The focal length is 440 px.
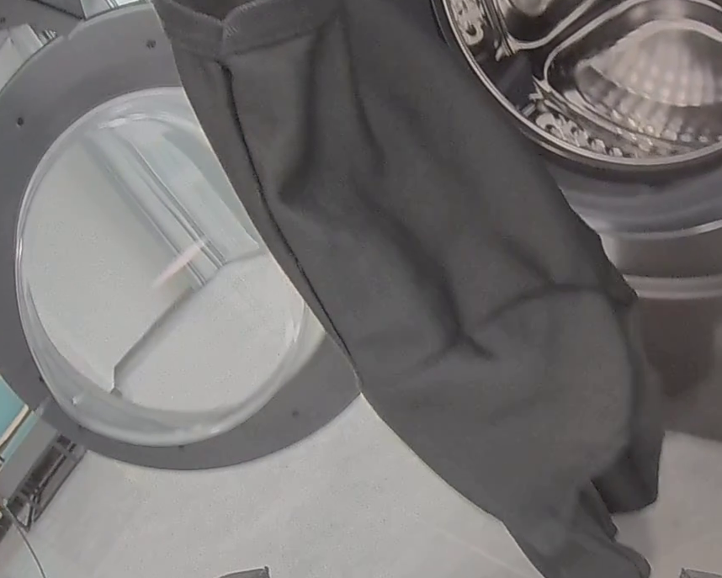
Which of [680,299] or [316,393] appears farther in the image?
[316,393]

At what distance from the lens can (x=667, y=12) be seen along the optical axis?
38.1cm

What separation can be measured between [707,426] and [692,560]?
0.481 ft

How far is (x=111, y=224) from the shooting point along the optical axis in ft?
1.220

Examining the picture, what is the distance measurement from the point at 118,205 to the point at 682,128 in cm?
59.8

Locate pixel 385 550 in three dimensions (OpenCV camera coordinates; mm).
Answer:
(22, 369, 556)

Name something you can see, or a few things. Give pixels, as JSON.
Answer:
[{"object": "garment", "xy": [411, 214]}]

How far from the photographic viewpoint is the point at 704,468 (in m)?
0.352

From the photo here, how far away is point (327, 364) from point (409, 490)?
12.68 inches

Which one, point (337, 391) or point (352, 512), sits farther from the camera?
point (352, 512)

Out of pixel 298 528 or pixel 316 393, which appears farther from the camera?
pixel 298 528

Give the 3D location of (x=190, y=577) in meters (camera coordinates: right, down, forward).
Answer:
(-0.382, 0.573, 0.781)

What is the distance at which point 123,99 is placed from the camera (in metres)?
0.343

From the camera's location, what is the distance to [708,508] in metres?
0.318

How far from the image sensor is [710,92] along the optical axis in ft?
1.281

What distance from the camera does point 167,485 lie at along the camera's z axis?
118.5cm

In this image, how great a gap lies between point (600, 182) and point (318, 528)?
0.666 m

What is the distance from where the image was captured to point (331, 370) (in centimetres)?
43.1
